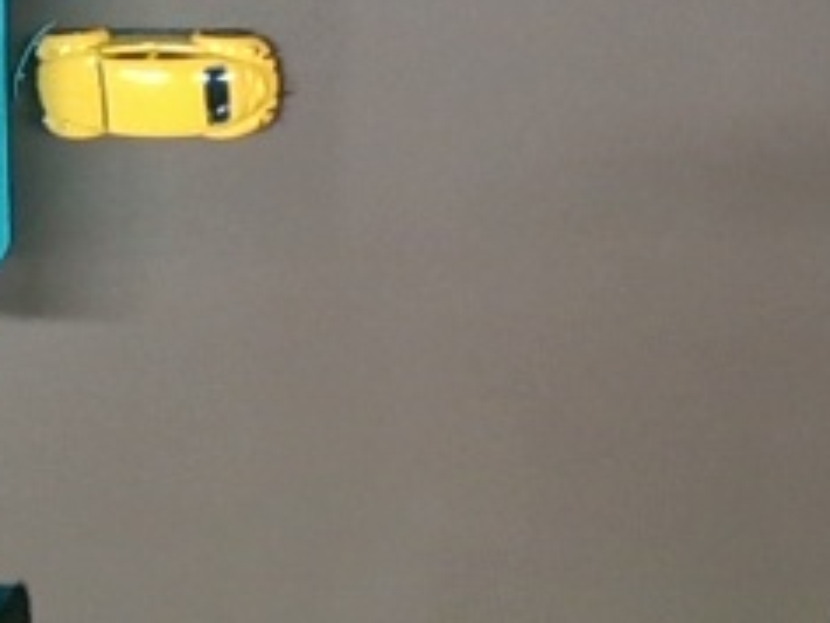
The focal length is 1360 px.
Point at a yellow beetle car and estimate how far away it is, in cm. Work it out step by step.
Location: (208, 85)
Edges: (40, 84), (281, 84)
Size in pixels = 281 − 40 = 241 px
Physical size ≈ 10.6 cm
Depth = focal length × physical size / size in pixels = 1360 × 10.6 / 241 = 59.8 cm
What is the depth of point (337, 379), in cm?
65.9
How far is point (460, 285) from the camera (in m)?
0.64
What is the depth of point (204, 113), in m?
0.60
